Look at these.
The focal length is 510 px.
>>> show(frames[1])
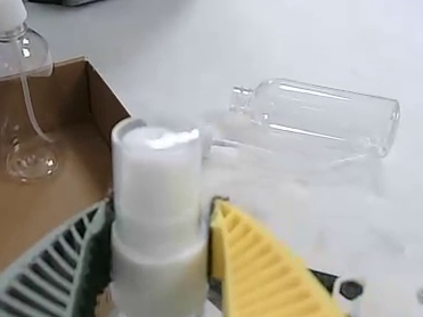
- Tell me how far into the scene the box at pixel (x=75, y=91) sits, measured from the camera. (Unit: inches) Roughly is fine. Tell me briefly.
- I'd estimate 15 in.
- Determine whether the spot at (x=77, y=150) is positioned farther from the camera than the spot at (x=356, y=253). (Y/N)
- Y
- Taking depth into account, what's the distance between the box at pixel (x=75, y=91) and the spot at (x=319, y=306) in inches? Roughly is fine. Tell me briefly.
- My estimate is 13 in.
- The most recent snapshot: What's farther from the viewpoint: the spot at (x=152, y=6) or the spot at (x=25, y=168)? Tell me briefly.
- The spot at (x=152, y=6).
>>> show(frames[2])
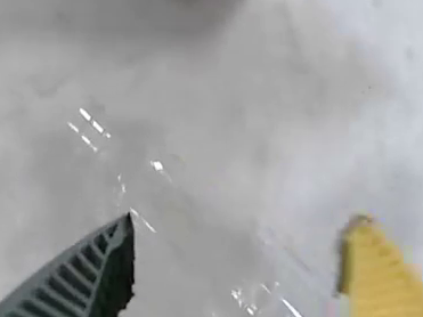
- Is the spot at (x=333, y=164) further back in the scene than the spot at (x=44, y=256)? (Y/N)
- Y
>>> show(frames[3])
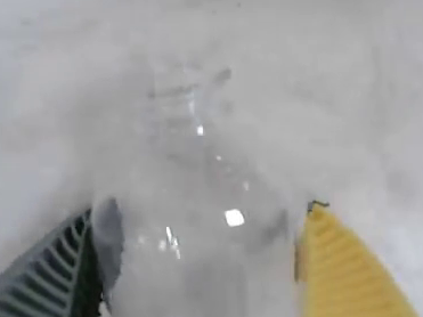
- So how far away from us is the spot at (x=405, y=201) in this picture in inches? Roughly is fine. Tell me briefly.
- Around 5 in.
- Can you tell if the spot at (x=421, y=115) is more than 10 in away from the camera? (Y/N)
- N
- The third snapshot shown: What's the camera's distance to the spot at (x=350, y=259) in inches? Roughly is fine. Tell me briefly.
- Maybe 4 in.
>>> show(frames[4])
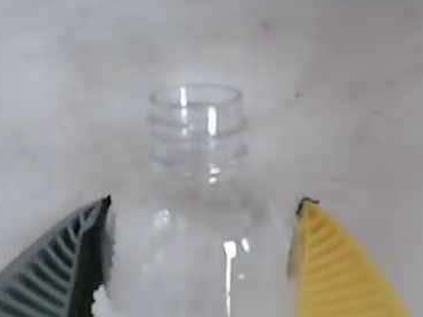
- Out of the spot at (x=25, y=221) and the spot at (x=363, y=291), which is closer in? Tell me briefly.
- The closer one is the spot at (x=363, y=291).
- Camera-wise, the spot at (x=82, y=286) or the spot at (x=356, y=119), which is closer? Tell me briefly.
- The spot at (x=82, y=286) sits closer.
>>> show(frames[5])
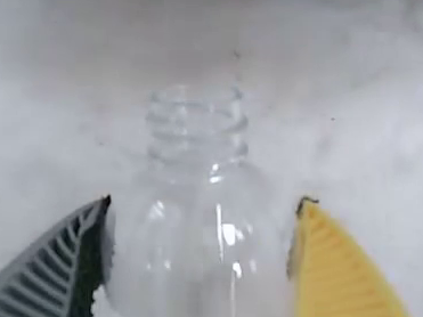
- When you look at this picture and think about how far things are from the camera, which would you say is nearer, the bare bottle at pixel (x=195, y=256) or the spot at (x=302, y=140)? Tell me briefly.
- Should be the bare bottle at pixel (x=195, y=256).
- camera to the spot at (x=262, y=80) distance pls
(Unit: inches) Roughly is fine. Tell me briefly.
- The spot at (x=262, y=80) sits about 6 in away.
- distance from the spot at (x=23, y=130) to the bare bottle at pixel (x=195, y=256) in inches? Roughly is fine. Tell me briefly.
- Just about 3 in.
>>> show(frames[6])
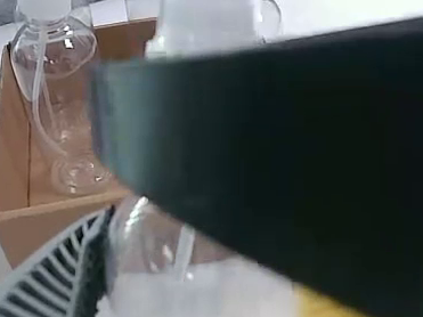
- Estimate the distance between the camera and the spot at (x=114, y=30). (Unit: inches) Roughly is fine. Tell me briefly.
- About 13 in from the camera.
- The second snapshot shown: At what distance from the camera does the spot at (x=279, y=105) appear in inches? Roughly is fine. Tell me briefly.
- 9 in.
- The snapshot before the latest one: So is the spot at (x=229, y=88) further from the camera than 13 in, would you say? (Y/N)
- N
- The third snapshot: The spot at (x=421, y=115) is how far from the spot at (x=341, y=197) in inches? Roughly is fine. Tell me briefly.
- Approximately 1 in.
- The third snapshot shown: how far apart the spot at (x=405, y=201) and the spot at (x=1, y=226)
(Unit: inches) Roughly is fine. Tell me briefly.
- It comes to 4 in.
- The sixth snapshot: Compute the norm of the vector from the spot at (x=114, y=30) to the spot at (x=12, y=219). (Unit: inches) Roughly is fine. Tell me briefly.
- The distance is about 6 in.
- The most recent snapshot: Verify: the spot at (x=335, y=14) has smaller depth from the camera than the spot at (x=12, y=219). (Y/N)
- N
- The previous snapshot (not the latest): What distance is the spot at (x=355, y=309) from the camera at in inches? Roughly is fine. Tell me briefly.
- Around 4 in.
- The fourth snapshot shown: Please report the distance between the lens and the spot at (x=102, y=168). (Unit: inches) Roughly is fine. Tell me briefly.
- Looks like 6 in.
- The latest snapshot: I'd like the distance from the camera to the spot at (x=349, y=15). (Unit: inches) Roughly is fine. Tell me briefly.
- 16 in from the camera.
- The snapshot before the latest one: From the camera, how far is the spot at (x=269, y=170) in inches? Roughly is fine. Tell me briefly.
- 6 in or so.
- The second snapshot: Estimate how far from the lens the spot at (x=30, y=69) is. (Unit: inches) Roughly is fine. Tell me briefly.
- Close to 8 in.
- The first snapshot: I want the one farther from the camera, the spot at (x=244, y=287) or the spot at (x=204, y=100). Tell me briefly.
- It's the spot at (x=204, y=100).
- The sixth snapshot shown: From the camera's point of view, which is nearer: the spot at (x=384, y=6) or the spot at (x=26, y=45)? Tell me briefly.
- Looks like the spot at (x=26, y=45).
